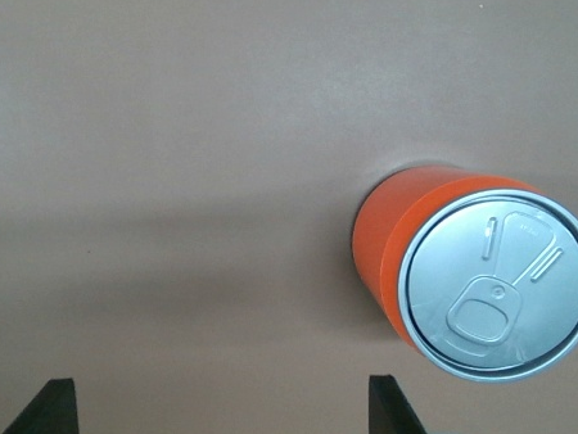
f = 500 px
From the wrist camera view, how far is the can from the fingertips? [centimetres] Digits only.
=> 31.2
